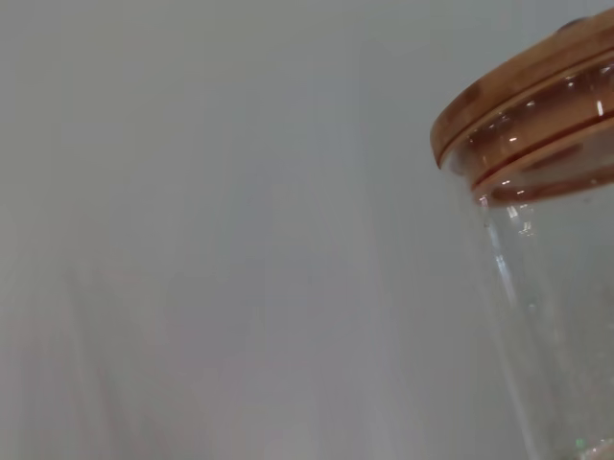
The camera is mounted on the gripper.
[request] Is it the spot at [96, 232] or the spot at [453, 410] that's closer to the camera?
[reply] That would be the spot at [453, 410].
[request] I'm checking: the spot at [437, 40] further than 23 inches from the camera?
[reply] no
[request] How far into the scene is the spot at [350, 320], counting from the camera?
[reply] Around 14.5 inches.
[request] Work out how far the spot at [329, 80] is from the camera's viewpoint.
[reply] Depth: 15.7 inches.
[request] How far from the camera would you say the spot at [91, 240] is?
[reply] The spot at [91, 240] sits about 17.1 inches away.
[request] Determine whether the spot at [324, 392] is positioned at a distance of less than 40 inches from the camera.
[reply] yes
